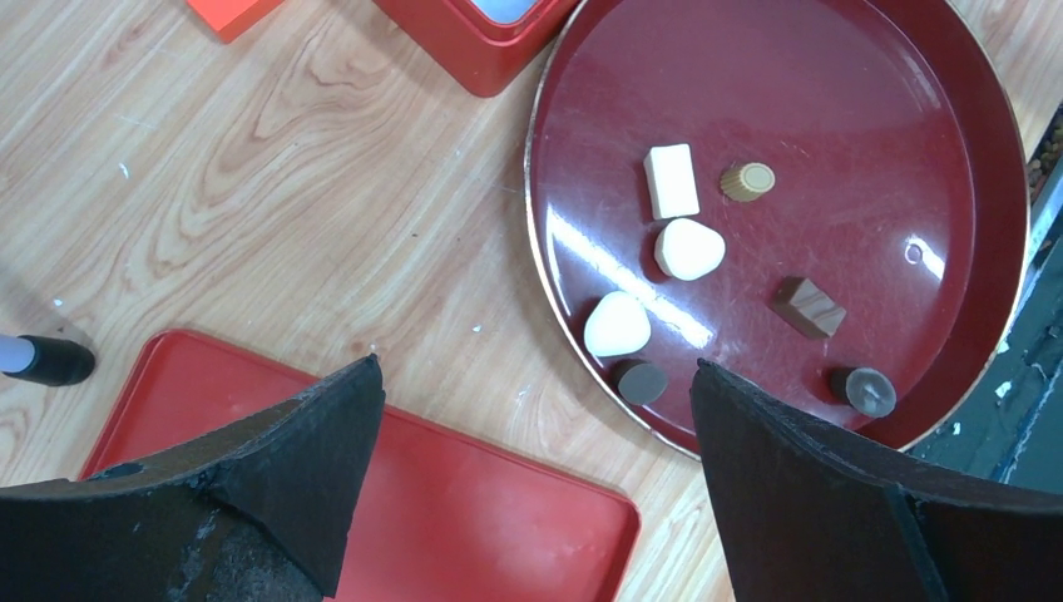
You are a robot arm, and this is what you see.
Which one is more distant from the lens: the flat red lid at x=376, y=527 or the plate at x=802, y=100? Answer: The plate.
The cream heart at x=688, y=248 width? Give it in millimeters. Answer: 34 mm.
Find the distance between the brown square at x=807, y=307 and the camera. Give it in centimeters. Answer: 29.1 cm.
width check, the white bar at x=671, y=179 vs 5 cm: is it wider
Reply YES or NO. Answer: NO.
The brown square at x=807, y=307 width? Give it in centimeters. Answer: 2.4 cm.
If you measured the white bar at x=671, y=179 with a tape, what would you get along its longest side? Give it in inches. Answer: 1.4 in.
